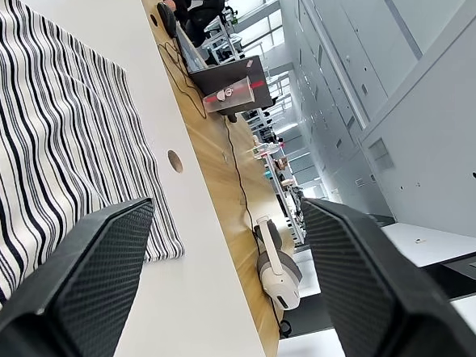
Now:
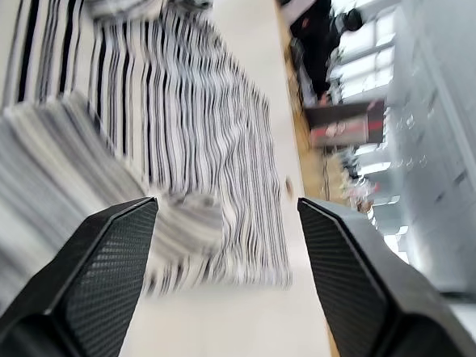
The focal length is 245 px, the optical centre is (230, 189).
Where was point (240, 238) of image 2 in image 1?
hidden
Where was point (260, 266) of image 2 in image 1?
hidden
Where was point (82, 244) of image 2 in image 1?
on the gripper
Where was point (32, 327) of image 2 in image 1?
on the gripper
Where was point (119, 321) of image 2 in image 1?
on the gripper
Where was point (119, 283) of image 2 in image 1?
on the gripper
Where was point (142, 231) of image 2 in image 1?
on the gripper
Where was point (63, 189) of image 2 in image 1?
out of view
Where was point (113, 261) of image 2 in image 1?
on the gripper
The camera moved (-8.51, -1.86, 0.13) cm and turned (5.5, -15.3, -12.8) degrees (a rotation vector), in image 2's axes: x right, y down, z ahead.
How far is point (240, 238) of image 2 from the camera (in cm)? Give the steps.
Match in image 1: hidden, so can't triangulate
Estimated depth ≈ 25.5 cm
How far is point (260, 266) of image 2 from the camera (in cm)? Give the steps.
Match in image 1: hidden, so can't triangulate
Estimated depth ≈ 28.7 cm
